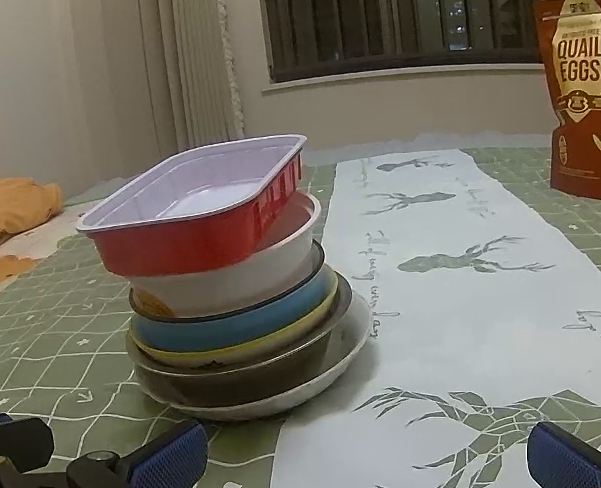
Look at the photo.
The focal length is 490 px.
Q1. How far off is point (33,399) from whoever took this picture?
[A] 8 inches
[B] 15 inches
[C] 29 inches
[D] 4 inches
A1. [B]

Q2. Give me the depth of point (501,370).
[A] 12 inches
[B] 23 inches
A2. [A]

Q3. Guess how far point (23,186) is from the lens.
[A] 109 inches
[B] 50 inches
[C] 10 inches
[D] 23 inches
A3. [B]

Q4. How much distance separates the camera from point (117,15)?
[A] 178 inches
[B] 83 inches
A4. [B]

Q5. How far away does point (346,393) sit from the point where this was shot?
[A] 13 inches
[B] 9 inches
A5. [A]

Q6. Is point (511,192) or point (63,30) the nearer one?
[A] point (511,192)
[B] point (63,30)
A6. [A]

